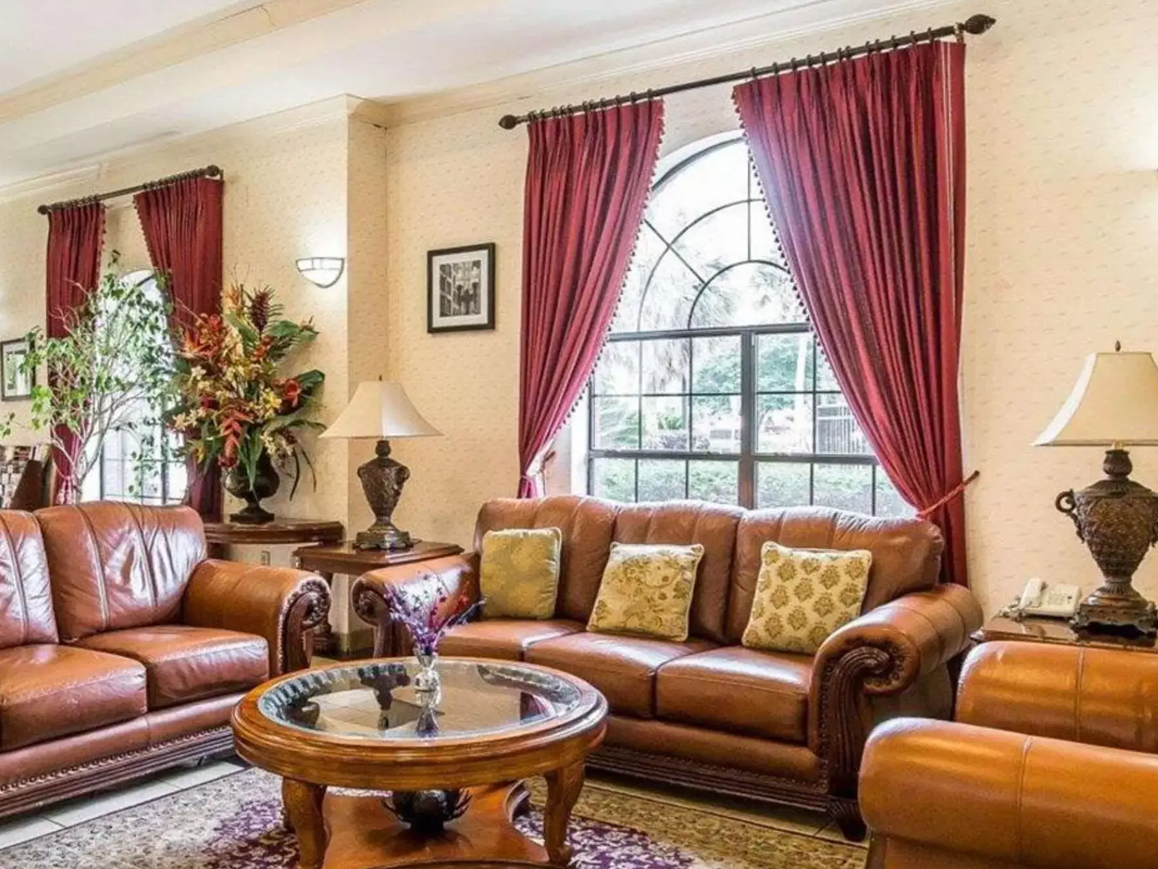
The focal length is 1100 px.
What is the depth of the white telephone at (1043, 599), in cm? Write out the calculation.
Edges: (1007, 608), (1076, 612)
Actual span across the line of sight ≈ 23.7 cm
Apparent span = √((1076 - 1007)² + (612 - 608)²) = 69 px
Depth = focal length × actual span / apparent span = 1100 × 23.7 / 69 = 377.8 cm
